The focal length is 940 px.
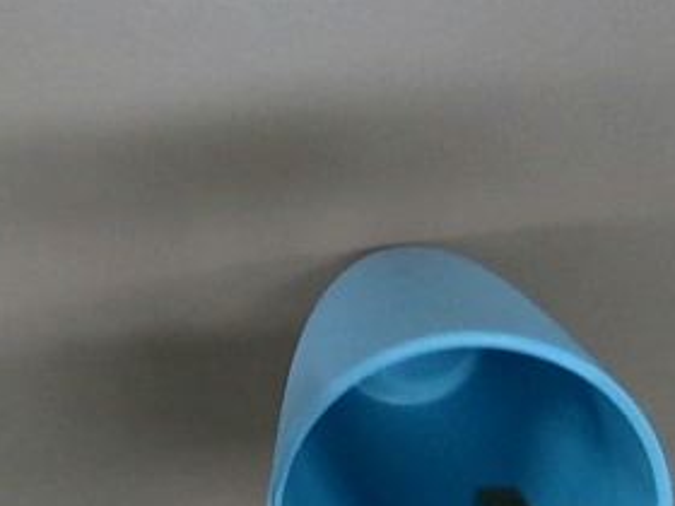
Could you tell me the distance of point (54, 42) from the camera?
25.8 cm

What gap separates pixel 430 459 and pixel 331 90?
0.357 ft

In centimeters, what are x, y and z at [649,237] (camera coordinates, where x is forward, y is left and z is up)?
(28.7, -9.2, 0.5)

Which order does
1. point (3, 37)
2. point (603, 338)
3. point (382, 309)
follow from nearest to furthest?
point (382, 309) < point (3, 37) < point (603, 338)

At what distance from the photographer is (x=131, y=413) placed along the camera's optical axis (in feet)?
0.96

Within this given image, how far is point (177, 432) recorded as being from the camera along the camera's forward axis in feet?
0.97

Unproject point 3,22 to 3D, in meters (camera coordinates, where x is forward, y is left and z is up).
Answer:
(0.255, 0.096, 0.066)

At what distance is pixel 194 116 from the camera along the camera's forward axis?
267mm

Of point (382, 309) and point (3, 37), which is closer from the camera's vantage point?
point (382, 309)

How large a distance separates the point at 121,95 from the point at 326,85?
59 mm

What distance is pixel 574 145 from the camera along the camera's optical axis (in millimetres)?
277

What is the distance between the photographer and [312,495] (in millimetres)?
234

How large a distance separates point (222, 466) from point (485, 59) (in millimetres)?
149

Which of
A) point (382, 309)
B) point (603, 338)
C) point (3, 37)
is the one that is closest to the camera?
point (382, 309)

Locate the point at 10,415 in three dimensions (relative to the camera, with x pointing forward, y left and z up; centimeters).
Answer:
(29.0, 10.2, -5.0)

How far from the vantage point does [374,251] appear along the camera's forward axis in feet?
0.93

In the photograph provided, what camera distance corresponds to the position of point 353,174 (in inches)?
10.84

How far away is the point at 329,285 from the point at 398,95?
6.0 centimetres

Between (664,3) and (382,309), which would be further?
(664,3)

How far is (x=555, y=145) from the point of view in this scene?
0.908ft

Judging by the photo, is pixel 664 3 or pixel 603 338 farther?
pixel 603 338

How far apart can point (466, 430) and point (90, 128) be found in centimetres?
14.0

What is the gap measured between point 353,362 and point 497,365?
0.11m
